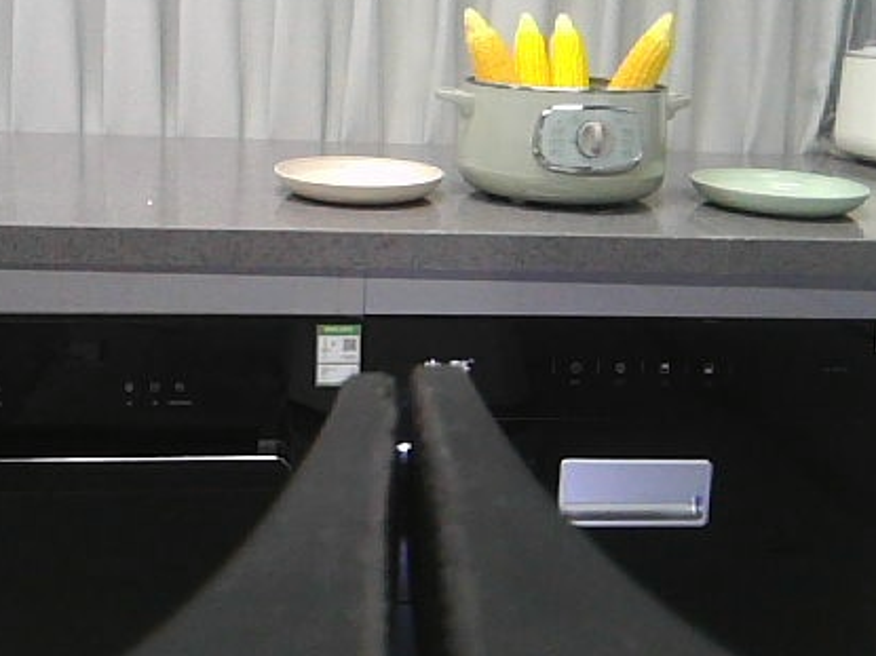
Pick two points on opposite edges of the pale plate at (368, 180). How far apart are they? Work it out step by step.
Actual size ~ 17.4 cm
Edges: (283, 180), (440, 180)
Apparent size = 440 - 283 = 157 px
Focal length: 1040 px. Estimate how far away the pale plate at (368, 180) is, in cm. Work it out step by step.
Distance = focal length * actual size / apparent size = 1040 * 17.4 / 157 = 115.3 cm
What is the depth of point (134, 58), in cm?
159.8
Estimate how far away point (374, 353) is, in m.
1.035
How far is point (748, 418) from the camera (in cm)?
107.1
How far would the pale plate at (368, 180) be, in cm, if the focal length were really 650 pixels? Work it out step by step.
Distance = focal length * actual size / apparent size = 650 * 17.4 / 157 = 72.0 cm
